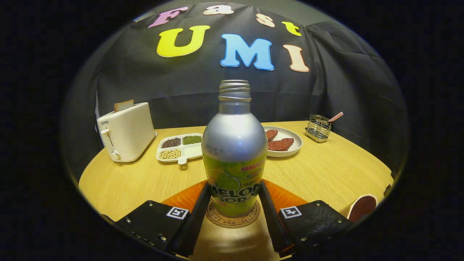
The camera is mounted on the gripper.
> So how far away from us is the round cork coaster in this picture? Measure in cm. Roughly is fine. Return JSON.
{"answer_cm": 12}
> Please work out how wide the silver bottle is. Measure in cm. Roughly is fine. Return JSON.
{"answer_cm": 5}
> How much distance separates the camera from the silver bottle? Measure in cm. Roughly is fine. Return JSON.
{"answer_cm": 8}
> The silver bottle @ column 234, row 142 to the plate @ column 284, row 133, how far? Measure in cm. Roughly is fine. Return JSON.
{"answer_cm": 36}
